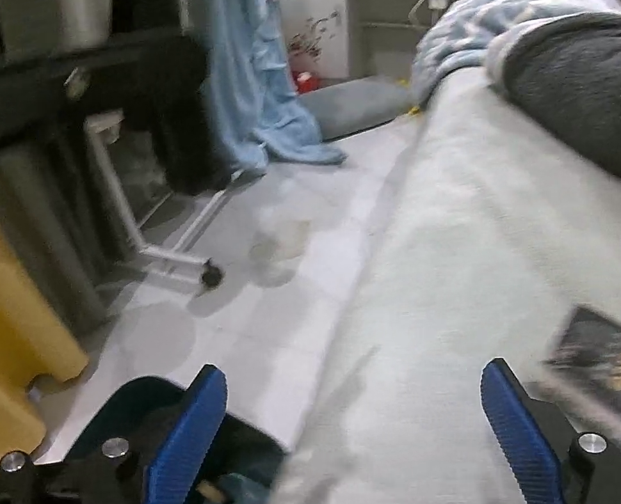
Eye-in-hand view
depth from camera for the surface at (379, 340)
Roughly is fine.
about 21 cm

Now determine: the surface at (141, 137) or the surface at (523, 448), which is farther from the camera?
the surface at (141, 137)

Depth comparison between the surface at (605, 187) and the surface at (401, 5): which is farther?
the surface at (401, 5)

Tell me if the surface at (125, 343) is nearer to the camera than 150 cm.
yes

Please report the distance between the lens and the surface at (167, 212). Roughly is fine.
about 107 cm

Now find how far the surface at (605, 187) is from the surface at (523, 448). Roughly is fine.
about 31 cm

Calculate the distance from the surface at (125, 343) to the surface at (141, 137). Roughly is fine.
about 43 cm

